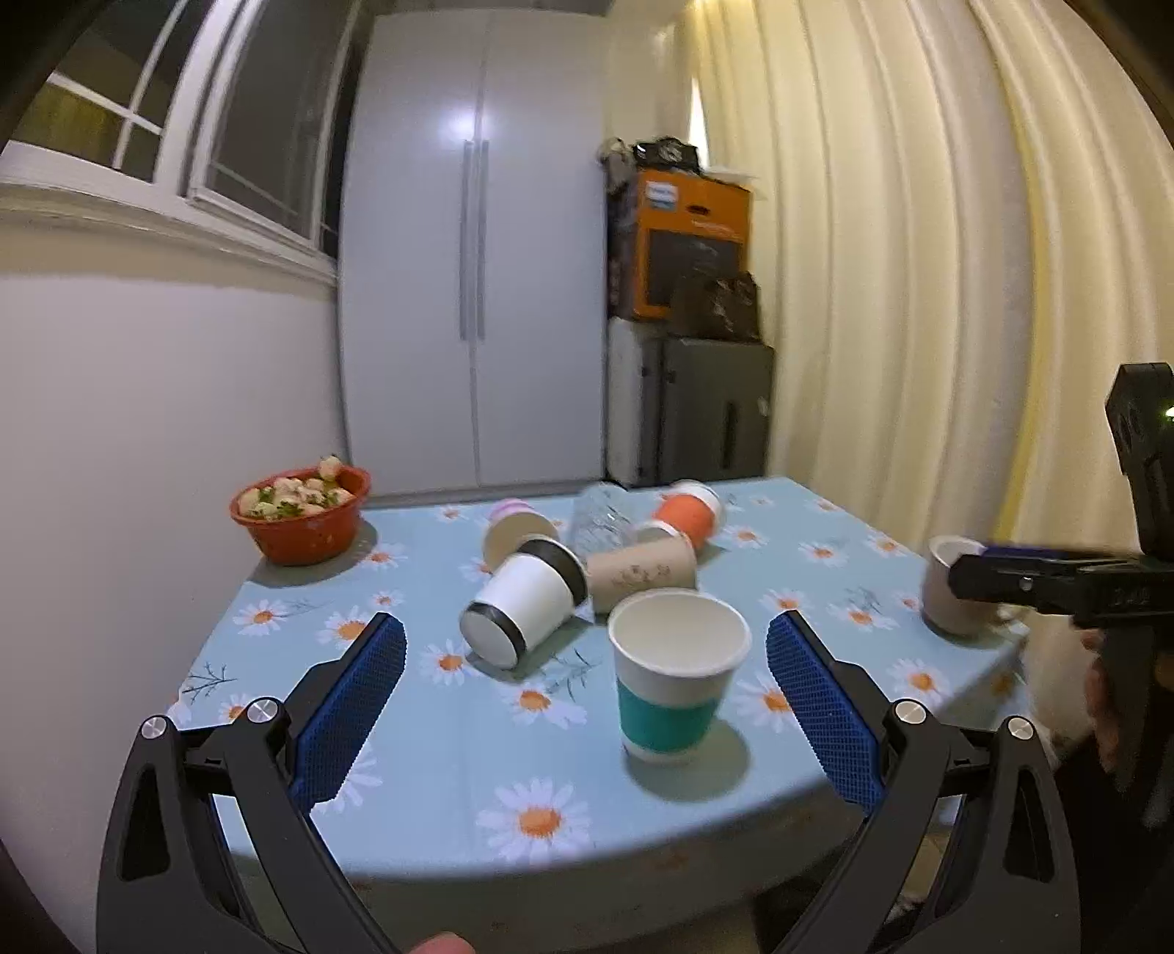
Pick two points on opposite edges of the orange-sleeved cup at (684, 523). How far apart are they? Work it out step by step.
Actual size ≈ 6.2 cm
Edge pixels: (661, 504), (706, 541)
Size in pixels = √((706 - 661)² + (541 - 504)²) = 58 px
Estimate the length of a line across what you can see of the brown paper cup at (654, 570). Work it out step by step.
Actual size ≈ 9.1 cm
Edge pixels: (588, 586), (696, 560)
Size in pixels = √((696 - 588)² + (586 - 560)²) = 111 px
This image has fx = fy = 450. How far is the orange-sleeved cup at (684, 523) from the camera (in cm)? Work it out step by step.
Distance from the camera = focal length · actual size / size in pixels = 450 · 6.2 / 58 = 48.1 cm
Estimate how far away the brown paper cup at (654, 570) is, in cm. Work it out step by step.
Distance from the camera = focal length · actual size / size in pixels = 450 · 9.1 / 111 = 36.9 cm
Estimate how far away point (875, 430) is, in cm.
103.0
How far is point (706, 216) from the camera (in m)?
1.322
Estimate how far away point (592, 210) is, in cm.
150.4
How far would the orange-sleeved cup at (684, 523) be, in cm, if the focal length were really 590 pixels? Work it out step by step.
Distance from the camera = focal length · actual size / size in pixels = 590 · 6.2 / 58 = 63.1 cm
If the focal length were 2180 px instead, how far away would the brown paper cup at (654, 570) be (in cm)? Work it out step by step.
Distance from the camera = focal length · actual size / size in pixels = 2180 · 9.1 / 111 = 178.7 cm
